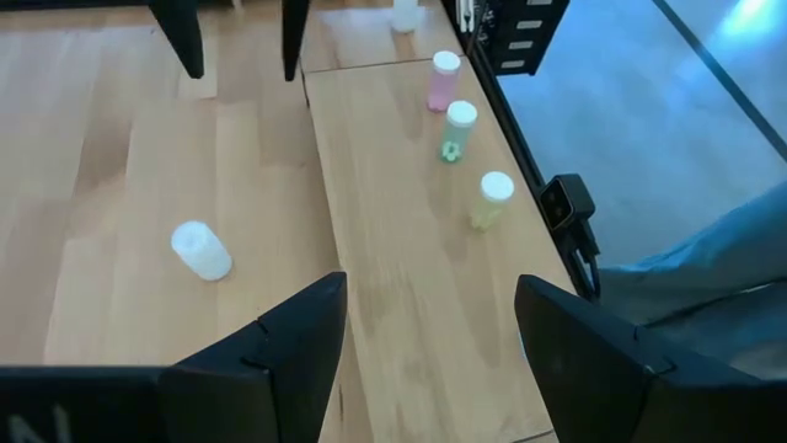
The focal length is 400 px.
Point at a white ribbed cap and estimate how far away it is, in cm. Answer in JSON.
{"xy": [496, 182], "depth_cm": 32.3}
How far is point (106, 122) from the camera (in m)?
0.452
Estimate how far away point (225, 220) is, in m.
0.405
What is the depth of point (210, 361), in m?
0.060
